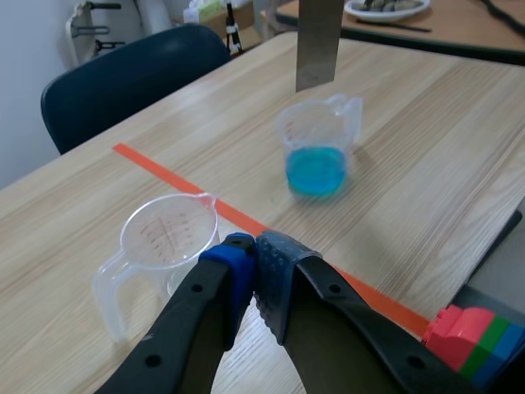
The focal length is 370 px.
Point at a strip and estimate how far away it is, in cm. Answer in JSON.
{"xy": [413, 321], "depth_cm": 32.9}
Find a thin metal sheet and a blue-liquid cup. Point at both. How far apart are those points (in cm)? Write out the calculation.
Thin metal sheet: pixel (320, 16), depth: about 33.3 cm
Blue-liquid cup: pixel (320, 129), depth: about 47.4 cm
Offset in the image plane: about 7.3 cm
Depth offset = 47.4 - 33.3 = 14.1 cm
Straight-line distance = sqrt(offset in the image plane^2 + depth offset^2) = sqrt(7.3^2 + 14.1^2) = 15.9 cm
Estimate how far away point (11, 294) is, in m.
0.434
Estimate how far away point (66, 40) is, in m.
2.125
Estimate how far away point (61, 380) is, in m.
0.348
